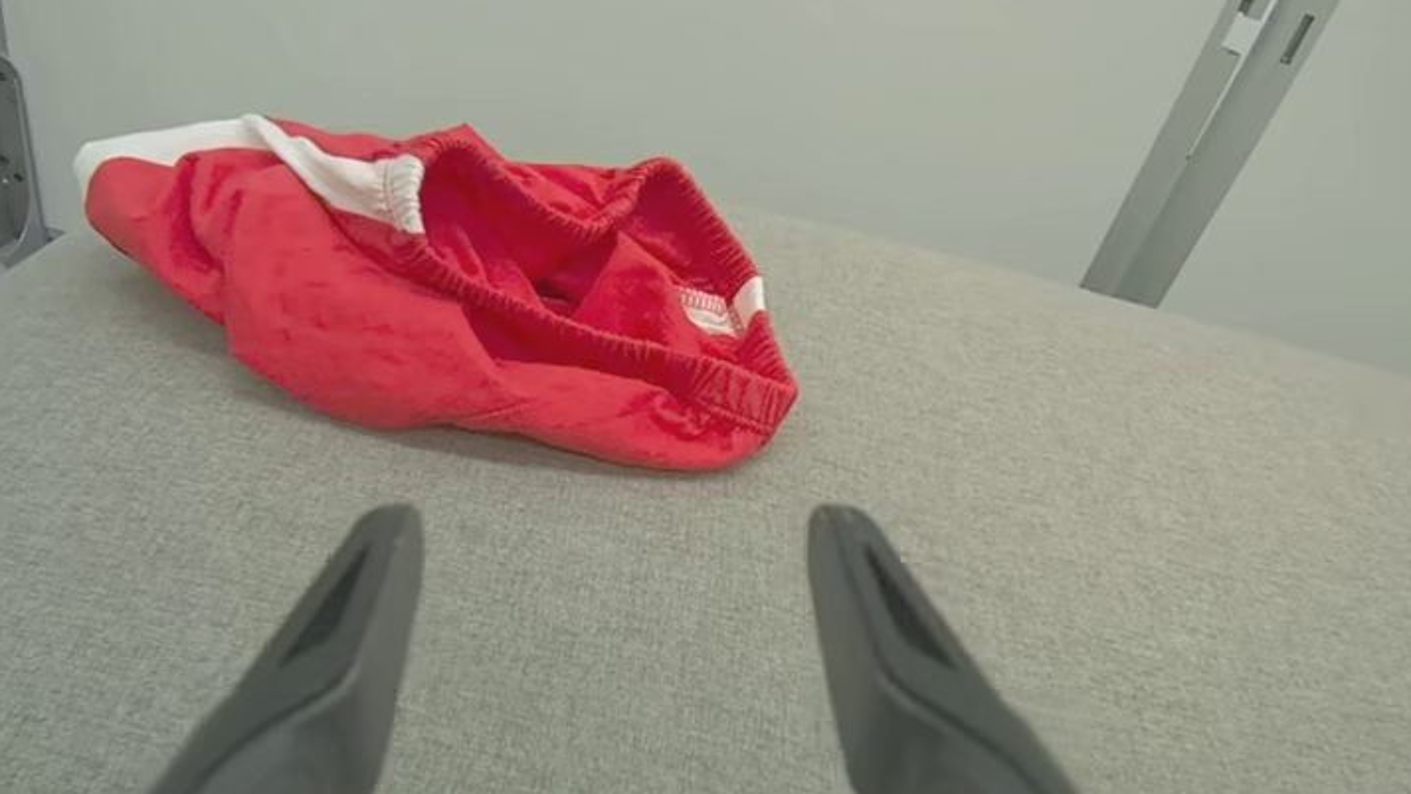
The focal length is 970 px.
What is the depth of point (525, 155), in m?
0.832
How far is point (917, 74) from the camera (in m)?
0.751
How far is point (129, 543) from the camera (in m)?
0.259
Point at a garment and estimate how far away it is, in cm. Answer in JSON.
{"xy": [438, 284], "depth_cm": 30.9}
